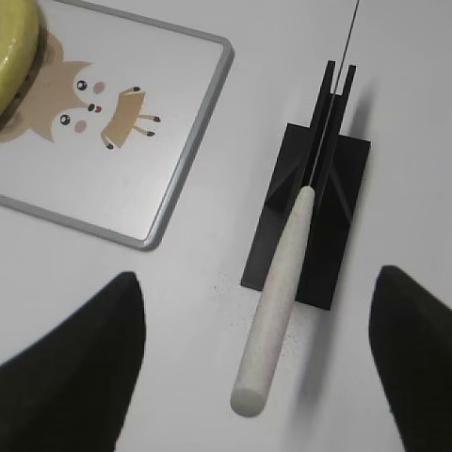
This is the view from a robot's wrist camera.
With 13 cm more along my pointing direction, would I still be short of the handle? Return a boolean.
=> False
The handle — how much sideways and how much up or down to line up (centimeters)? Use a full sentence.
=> Pointing the fingers straight at the handle calls for a shift of 0.7 cm to the right and 8.3 cm down.
